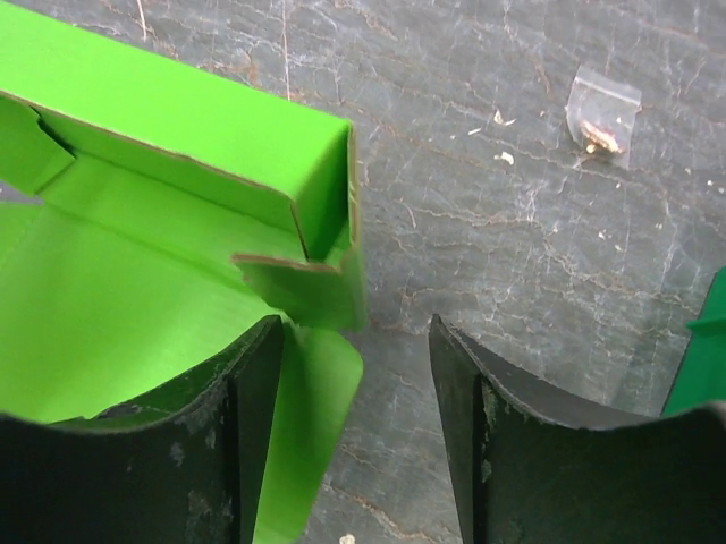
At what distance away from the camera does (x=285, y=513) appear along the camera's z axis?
13.9 cm

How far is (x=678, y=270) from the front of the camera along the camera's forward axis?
230 millimetres

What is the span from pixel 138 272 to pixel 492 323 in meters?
0.16

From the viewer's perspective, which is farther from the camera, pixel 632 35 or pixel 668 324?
pixel 632 35

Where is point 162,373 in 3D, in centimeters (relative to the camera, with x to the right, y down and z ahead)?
(-6.7, 3.4, 15.0)

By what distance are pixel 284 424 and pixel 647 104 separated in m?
0.27

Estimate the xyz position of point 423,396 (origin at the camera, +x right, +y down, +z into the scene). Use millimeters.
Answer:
(29, 56, 203)

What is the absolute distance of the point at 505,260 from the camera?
0.22 meters

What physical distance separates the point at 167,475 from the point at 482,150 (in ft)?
0.73

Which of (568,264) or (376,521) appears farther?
(568,264)

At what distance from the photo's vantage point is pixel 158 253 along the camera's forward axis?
15.9 centimetres

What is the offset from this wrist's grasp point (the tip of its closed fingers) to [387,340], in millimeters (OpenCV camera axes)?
(15, 14, 59)

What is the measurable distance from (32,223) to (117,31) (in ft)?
0.47

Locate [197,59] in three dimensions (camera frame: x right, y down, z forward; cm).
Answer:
(-9.0, -11.8, 24.3)

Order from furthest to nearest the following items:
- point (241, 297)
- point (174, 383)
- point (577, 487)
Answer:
1. point (241, 297)
2. point (174, 383)
3. point (577, 487)

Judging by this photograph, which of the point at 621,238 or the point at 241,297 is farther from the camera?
the point at 621,238

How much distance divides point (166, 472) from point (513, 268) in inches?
7.67

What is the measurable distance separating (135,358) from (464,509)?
0.12m

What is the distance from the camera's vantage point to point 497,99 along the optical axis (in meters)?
0.25

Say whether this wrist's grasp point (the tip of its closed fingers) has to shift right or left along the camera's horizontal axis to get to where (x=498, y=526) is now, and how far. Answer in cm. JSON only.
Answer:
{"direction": "right", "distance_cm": 2.8}

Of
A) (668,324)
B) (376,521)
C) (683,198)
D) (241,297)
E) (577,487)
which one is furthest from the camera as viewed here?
(683,198)

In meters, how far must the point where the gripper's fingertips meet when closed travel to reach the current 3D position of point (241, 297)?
0.04

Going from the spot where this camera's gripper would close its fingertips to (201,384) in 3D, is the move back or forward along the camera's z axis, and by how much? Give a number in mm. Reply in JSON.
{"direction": "back", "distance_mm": 59}

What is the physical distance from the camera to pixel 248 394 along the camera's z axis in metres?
0.11

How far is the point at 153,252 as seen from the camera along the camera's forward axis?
0.524 ft

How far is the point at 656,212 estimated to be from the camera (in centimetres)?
23.9

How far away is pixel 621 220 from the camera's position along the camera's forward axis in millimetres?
236
